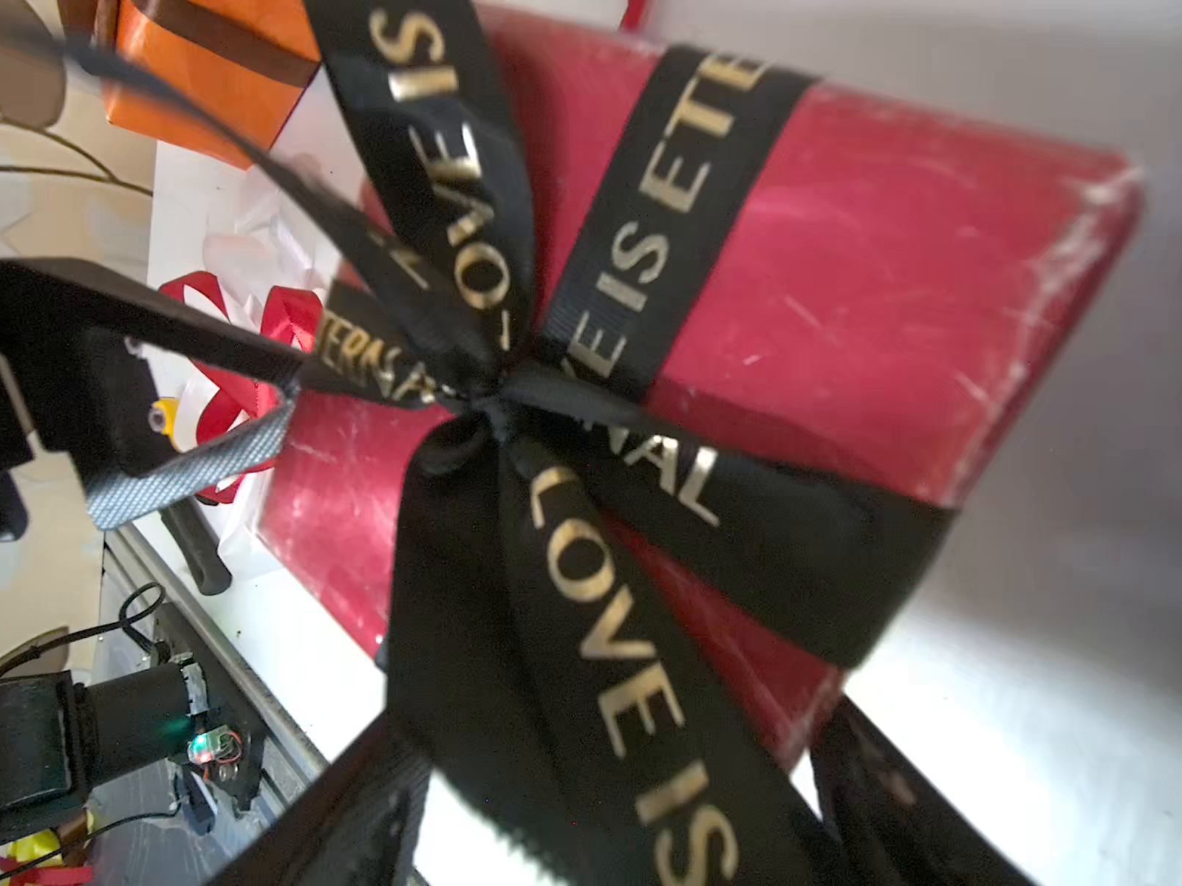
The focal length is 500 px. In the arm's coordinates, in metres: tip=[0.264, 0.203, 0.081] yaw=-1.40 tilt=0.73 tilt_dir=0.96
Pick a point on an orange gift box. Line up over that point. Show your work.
Orange gift box: at (233, 50)
Spot straight below the gripper: (743, 609)
Gap right in the image: about -0.288 m
Gap up in the image: about 0.262 m
Image right, in the arm's axes = (cos(yaw), sin(yaw)) = (cos(-1.40), sin(-1.40)) = (0.170, -0.985)
Image up, in the arm's axes = (-sin(yaw), cos(yaw)) = (0.985, 0.170)
Move = gap right * image right + gap up * image up = -0.288 * (0.170, -0.985) + 0.262 * (0.985, 0.170) = (0.209, 0.328) m
New position = tip + move = (0.264, 0.203) + (0.209, 0.328) = (0.473, 0.531) m
Length of the move = sqrt(0.209^2 + 0.328^2) = 0.389 m
Lined up before the move (within 0.02 m)? 0.389 >= 0.02, so no
